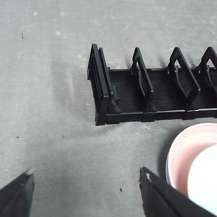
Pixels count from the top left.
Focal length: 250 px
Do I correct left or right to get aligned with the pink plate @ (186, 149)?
Right.

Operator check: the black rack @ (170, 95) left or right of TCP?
Right.

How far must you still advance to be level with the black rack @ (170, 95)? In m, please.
0.345 m.

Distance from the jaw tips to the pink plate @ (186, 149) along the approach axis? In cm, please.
26.2 cm.

